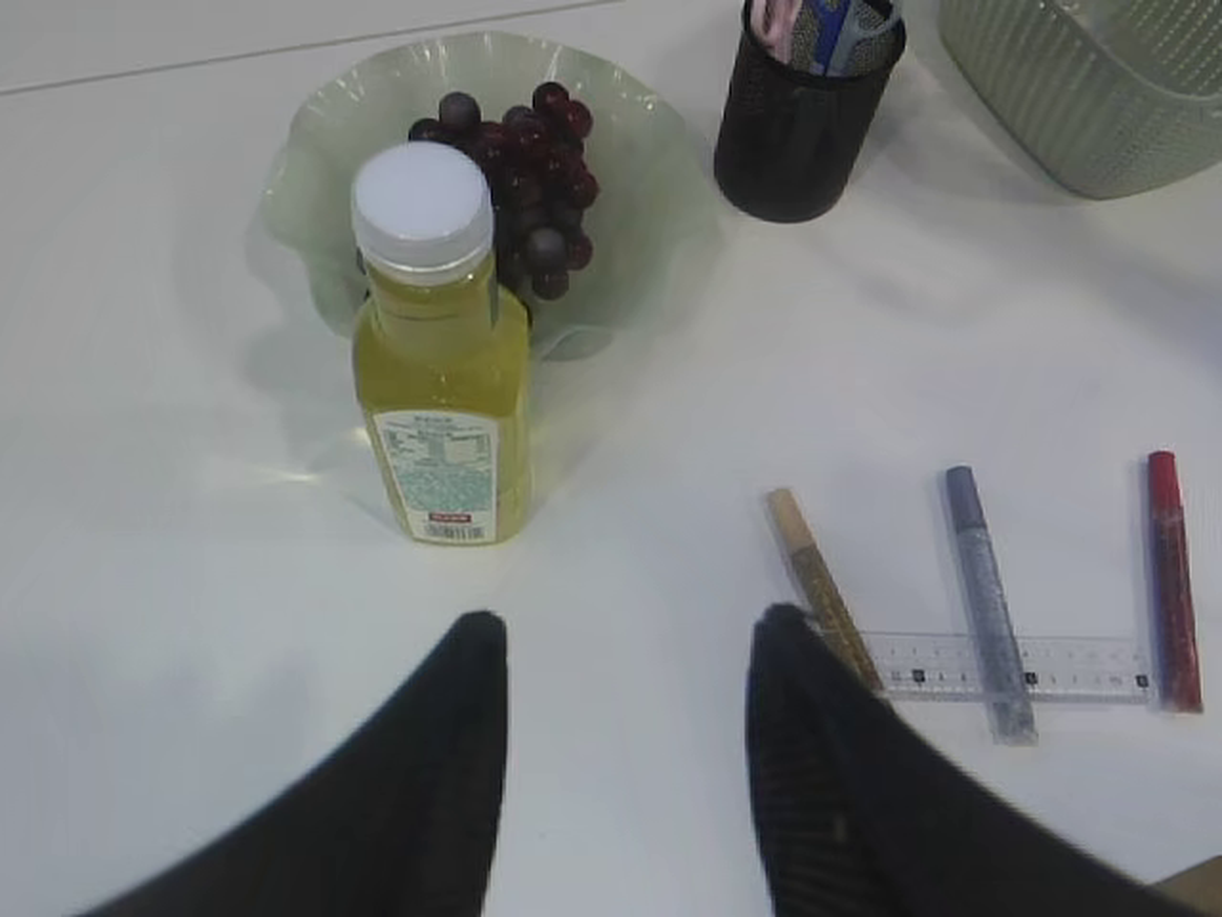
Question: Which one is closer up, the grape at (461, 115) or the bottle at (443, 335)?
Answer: bottle

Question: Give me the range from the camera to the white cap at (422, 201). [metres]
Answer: 0.268

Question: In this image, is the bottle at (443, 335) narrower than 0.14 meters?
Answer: yep

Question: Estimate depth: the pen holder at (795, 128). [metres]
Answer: 0.490

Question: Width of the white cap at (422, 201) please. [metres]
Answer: 0.039

